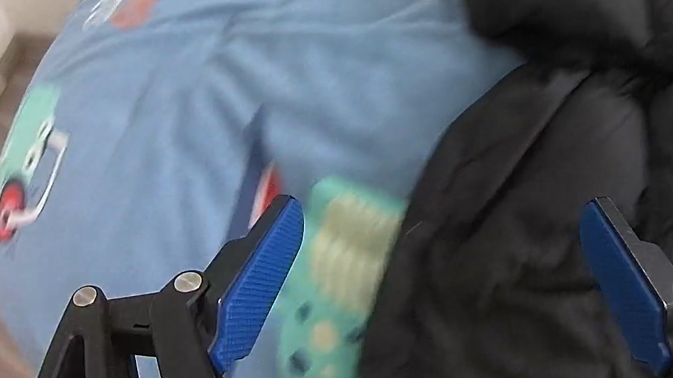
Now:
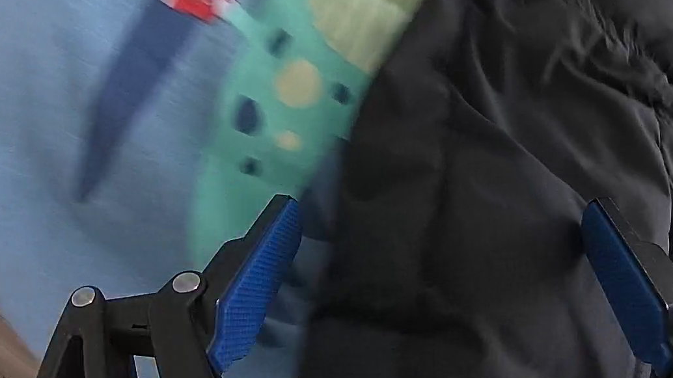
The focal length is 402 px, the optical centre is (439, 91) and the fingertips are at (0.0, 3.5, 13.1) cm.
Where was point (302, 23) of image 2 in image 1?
[314, 294]
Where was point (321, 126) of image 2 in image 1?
[344, 359]
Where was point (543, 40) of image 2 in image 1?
[473, 285]
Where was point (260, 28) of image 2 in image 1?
[288, 304]
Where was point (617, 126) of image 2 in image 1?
[547, 327]
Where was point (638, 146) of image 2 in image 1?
[570, 336]
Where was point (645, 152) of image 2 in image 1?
[577, 339]
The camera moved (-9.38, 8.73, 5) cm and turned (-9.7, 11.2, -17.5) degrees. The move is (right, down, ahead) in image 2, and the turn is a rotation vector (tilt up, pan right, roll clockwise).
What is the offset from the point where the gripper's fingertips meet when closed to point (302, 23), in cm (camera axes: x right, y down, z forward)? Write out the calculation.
Same point in image 1: (314, 294)
Lens distortion: too large to triangulate
Depth ≈ 16.8 cm
Right of the camera ≈ -6.1 cm
Down from the camera ≈ -3.0 cm
From the fingertips = (right, down, depth) - fingertips = (-6.1, -3.0, 16.8) - (0.0, 3.5, 13.1) = (-6.1, -6.5, 3.7) cm
Would closing now pinch that exact spot? no
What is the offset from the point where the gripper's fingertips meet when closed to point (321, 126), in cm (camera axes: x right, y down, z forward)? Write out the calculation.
Same point in image 1: (344, 359)
Lens distortion: too large to triangulate
Depth ≈ 15.5 cm
Right of the camera ≈ -4.7 cm
Down from the camera ≈ 1.4 cm
From the fingertips = (right, down, depth) - fingertips = (-4.7, 1.4, 15.5) - (0.0, 3.5, 13.1) = (-4.7, -2.1, 2.4) cm
Would closing now pinch that exact spot? no
